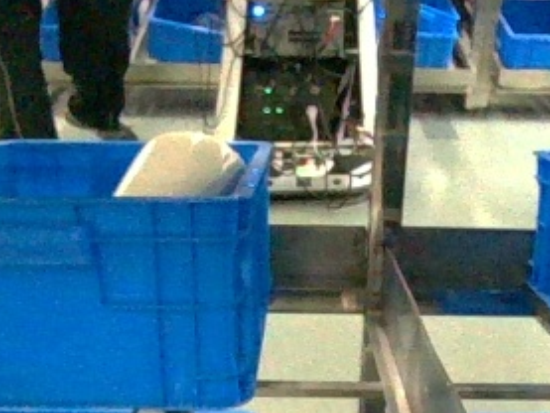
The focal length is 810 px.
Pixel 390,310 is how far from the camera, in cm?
roughly 84.4 centimeters
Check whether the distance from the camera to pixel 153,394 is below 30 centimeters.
no
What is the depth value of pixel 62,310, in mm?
roughly 587 millimeters
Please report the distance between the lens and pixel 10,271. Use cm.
roughly 58.0 centimeters
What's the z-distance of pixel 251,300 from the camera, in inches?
roughly 25.5 inches
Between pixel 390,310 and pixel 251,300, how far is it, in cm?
roughly 24.4 centimeters
